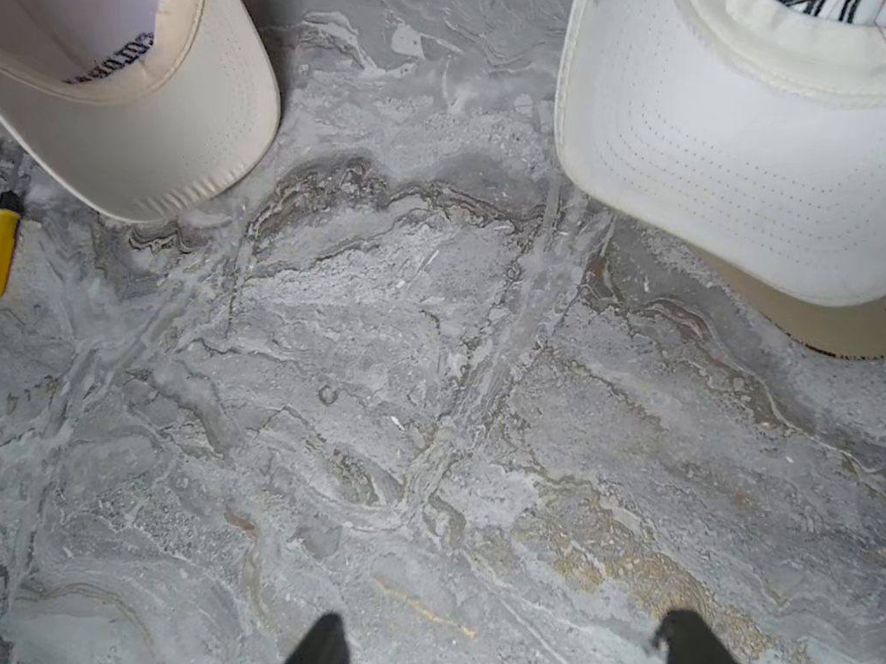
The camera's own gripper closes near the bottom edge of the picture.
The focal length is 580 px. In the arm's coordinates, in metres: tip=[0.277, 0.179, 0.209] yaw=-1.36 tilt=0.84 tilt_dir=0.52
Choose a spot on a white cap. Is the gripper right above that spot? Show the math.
White cap: pixel (784, 150)
Spot straight below the gripper: (653, 568)
Gap right in the picture ≈ 0.073 m
Gap up in the picture ≈ 0.161 m
Picture right, in the arm's axes = (cos(yaw), sin(yaw)) = (cos(-1.36), sin(-1.36)) = (0.209, -0.978)
Picture up, in the arm's axes = (-sin(yaw), cos(yaw)) = (0.978, 0.209)
Move = gap right × picture right + gap up × picture up = 0.073 × (0.209, -0.978) + 0.161 × (0.978, 0.209) = (0.173, -0.038) m
New position = tip + move = (0.277, 0.179) + (0.173, -0.038) = (0.450, 0.141) m
Length of the move = √(0.173² + (-0.038)²) = 0.177 m
Lined up (within 0.02 m)? 0.177 ≥ 0.02, so no
